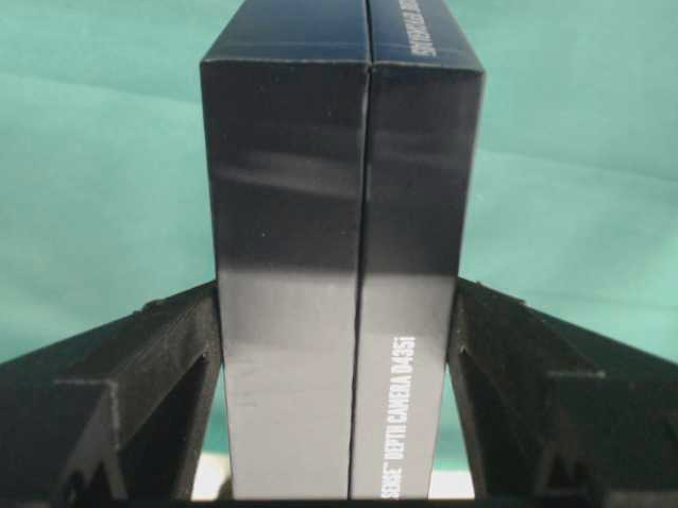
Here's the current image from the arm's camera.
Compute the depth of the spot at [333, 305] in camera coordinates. 14.5 cm.
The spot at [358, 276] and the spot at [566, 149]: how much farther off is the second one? 27.5 cm.
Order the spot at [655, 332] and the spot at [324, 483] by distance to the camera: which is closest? The spot at [324, 483].
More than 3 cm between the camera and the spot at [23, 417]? Yep.
